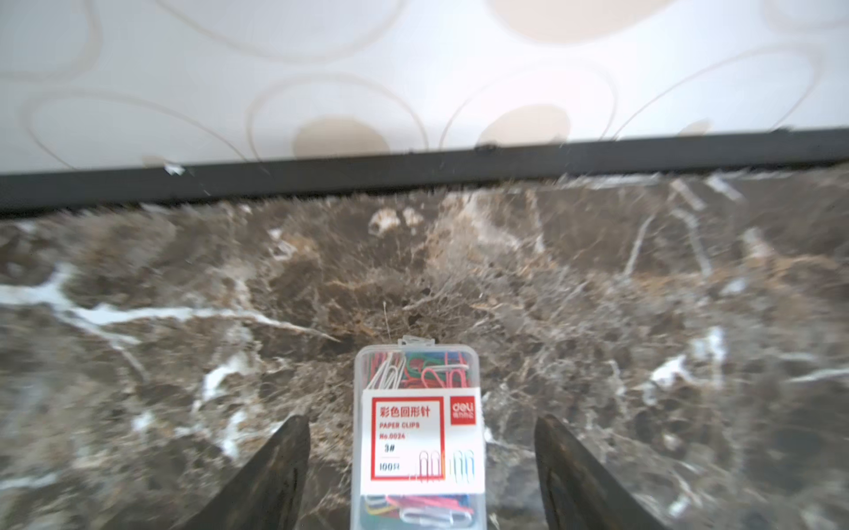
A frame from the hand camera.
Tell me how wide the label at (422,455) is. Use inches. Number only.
1.9
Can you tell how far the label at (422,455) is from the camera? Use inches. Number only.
4.6
